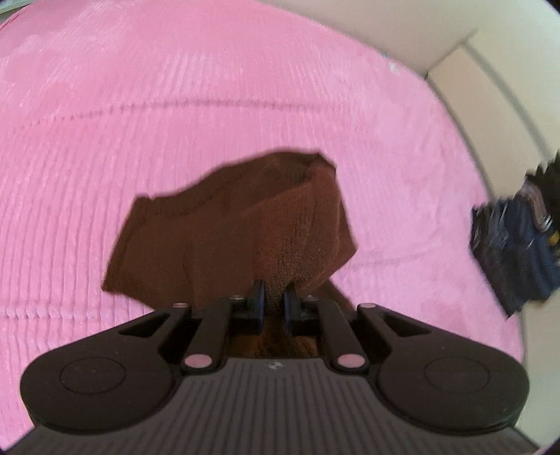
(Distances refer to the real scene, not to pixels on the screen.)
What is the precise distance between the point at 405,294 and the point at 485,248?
372 millimetres

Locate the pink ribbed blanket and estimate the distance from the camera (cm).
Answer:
(140, 105), 37.8 cm

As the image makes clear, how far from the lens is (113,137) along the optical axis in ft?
1.114

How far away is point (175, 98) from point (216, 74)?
0.395 ft

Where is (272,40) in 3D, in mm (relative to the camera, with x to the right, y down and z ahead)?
(-16, -543, 611)

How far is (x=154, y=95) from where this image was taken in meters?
0.396

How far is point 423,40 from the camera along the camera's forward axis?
0.807 metres

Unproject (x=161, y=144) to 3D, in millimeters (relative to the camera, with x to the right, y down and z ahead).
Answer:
(-185, -132, 368)

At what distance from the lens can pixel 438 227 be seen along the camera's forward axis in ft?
1.820

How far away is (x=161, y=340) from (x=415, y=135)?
2.722 ft

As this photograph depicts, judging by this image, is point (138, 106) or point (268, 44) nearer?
point (138, 106)

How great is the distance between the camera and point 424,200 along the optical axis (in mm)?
568

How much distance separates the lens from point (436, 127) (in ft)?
2.647

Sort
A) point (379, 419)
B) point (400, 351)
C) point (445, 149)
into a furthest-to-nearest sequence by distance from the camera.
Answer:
point (445, 149) > point (400, 351) > point (379, 419)

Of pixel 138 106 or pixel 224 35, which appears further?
pixel 224 35

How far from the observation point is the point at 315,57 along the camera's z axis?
650mm

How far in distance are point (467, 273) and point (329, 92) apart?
0.595 metres

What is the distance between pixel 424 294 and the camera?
455 millimetres
